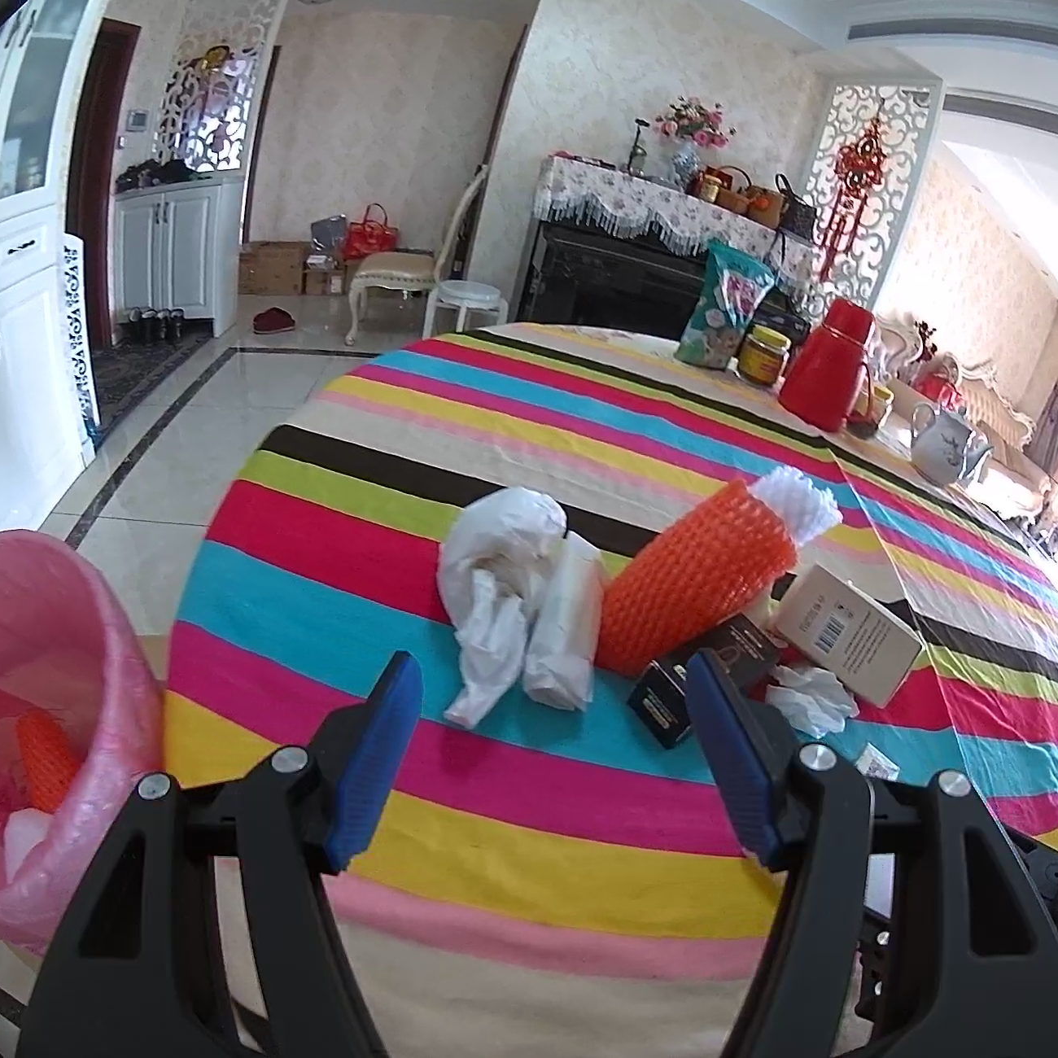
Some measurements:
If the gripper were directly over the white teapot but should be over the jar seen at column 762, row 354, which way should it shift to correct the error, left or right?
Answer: left
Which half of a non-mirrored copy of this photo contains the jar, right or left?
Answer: right
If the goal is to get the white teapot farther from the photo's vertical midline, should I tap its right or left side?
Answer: left
